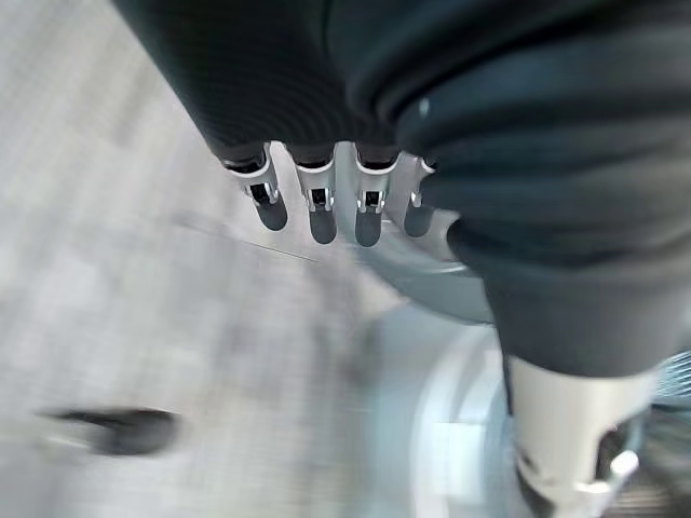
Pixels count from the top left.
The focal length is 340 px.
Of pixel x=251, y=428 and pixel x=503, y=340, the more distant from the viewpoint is pixel x=251, y=428.
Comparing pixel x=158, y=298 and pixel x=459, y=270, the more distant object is pixel x=158, y=298.
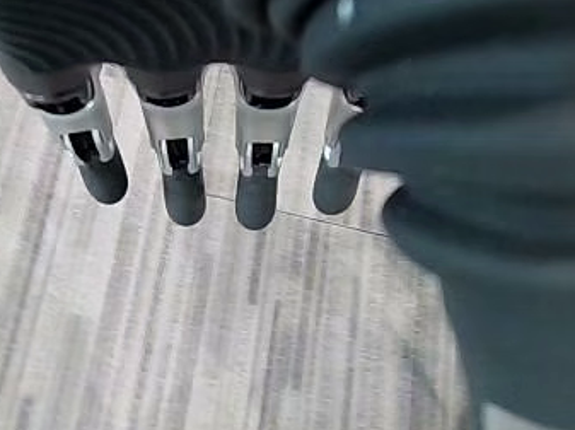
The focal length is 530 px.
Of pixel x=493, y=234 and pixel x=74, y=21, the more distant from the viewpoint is pixel x=74, y=21.
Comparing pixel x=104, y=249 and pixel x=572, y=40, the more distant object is pixel x=104, y=249.
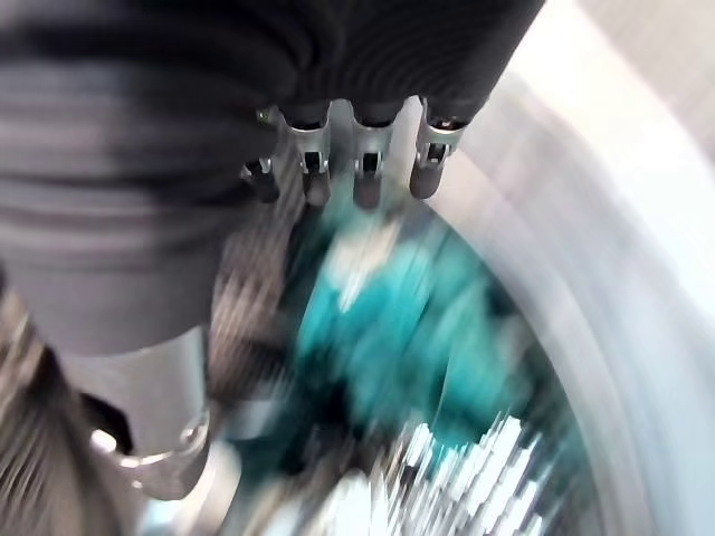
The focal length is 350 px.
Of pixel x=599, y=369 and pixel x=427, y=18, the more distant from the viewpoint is pixel x=599, y=369.
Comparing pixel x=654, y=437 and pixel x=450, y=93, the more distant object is pixel x=654, y=437.
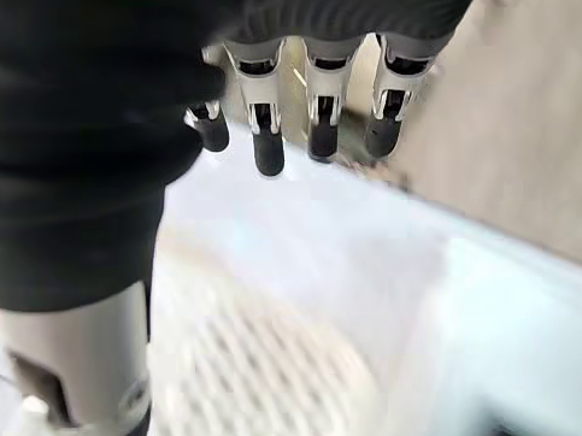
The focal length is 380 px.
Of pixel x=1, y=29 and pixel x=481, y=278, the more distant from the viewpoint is pixel x=481, y=278.
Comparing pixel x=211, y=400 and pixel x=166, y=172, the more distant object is pixel x=211, y=400.
